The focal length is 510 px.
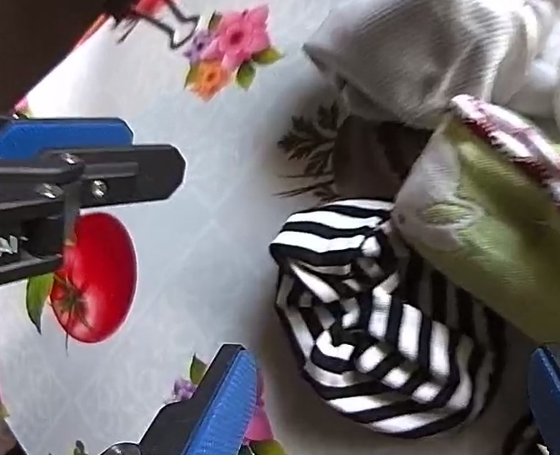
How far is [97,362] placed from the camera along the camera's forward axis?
244 millimetres

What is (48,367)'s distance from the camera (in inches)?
10.21

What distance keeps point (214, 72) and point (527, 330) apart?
7.53 inches

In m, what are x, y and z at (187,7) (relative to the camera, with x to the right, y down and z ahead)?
(-0.058, -0.125, 0.274)

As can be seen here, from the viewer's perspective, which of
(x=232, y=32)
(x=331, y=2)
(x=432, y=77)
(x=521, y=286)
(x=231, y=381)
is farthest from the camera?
(x=232, y=32)

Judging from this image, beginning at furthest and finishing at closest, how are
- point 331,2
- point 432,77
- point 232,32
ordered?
1. point 232,32
2. point 331,2
3. point 432,77

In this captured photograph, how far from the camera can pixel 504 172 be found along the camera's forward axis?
0.138 m

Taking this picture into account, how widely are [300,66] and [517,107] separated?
106 millimetres

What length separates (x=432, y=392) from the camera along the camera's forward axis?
6.12 inches

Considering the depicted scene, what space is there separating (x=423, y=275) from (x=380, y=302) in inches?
0.75

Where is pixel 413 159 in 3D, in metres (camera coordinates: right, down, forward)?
(0.052, -0.027, 0.196)

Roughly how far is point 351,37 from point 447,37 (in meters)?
0.037

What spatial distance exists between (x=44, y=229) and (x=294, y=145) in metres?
0.132

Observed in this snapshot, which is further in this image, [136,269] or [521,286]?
[136,269]

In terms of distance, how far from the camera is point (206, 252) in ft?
0.749

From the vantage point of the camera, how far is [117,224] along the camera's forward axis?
0.257m

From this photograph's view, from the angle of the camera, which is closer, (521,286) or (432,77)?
(521,286)

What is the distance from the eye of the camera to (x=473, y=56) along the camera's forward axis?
0.152 m

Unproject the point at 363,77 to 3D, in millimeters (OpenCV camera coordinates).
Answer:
(29, -54, 178)

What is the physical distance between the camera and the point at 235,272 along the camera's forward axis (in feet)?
0.721

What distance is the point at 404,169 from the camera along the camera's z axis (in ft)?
0.646

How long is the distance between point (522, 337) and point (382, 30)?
119mm

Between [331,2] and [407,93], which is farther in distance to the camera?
[331,2]
